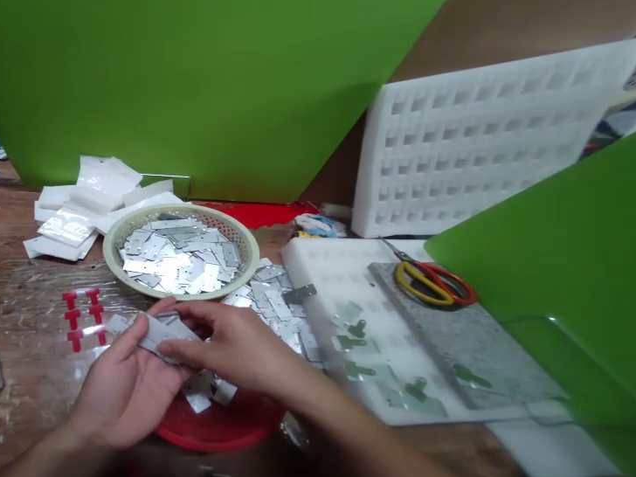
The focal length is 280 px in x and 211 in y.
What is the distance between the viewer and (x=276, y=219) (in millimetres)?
660

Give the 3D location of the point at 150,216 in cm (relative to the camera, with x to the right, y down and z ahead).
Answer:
(-26.2, -5.1, 40.3)

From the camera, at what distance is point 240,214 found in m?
0.616

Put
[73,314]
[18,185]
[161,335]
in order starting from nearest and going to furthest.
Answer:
[161,335] < [73,314] < [18,185]

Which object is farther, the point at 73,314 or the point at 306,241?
the point at 306,241

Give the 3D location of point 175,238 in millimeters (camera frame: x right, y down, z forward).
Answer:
(-215, 0, 407)

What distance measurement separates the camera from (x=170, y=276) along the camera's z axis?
0.363 meters

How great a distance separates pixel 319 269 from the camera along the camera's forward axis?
49.9cm

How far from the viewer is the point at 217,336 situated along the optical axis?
0.217 metres

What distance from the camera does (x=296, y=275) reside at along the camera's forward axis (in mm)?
509

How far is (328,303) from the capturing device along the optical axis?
453mm

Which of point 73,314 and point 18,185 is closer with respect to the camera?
point 73,314

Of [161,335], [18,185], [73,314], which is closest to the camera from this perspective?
[161,335]

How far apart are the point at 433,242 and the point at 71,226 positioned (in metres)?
0.637

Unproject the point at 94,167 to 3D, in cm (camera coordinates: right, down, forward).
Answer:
(-37.6, -17.8, 39.2)

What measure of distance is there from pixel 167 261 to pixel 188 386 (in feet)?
0.722

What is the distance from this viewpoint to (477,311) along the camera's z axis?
54.2 centimetres

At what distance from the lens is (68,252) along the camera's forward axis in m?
0.333

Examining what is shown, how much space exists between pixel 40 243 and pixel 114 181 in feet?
0.647

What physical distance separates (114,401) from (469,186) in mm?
654

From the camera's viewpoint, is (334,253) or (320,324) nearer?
(320,324)

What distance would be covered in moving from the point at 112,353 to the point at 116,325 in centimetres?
4.3

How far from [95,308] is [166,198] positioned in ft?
0.985
